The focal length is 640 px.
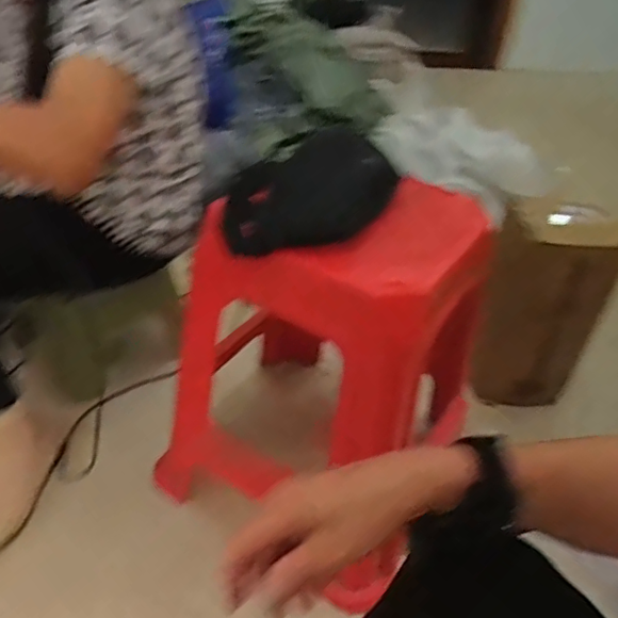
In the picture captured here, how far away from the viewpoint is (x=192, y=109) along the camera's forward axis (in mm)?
962

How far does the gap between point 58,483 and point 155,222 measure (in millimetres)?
426

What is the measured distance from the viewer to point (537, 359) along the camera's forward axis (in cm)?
108.1

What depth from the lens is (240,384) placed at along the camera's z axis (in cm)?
123.9

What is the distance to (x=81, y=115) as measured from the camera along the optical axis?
76.3 centimetres

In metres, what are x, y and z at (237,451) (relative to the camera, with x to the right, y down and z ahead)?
(-0.101, 0.200, 0.899)

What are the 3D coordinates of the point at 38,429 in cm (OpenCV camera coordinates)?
(-41.8, 18.7, 98.9)

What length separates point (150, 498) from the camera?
3.284 ft

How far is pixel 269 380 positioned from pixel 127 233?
416mm

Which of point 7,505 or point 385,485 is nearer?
point 385,485

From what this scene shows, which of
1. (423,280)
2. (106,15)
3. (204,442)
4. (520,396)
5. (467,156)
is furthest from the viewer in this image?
(467,156)

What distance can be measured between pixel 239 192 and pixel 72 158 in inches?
8.60

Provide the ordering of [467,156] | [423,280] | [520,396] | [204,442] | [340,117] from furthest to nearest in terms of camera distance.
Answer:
[340,117] > [467,156] > [520,396] > [423,280] > [204,442]

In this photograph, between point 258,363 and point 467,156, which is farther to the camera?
point 467,156

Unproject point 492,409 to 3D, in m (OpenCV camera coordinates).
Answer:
(0.356, 0.195, 1.238)

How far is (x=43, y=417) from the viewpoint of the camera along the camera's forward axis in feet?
3.309

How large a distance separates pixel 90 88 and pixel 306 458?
0.796 meters

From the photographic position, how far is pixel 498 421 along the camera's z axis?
1264 mm

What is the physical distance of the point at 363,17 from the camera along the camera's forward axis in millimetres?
2363

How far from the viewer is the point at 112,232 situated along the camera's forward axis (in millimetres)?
941

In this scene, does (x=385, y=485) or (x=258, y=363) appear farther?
(x=258, y=363)

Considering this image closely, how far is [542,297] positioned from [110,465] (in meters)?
0.728

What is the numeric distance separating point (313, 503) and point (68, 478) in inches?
28.89
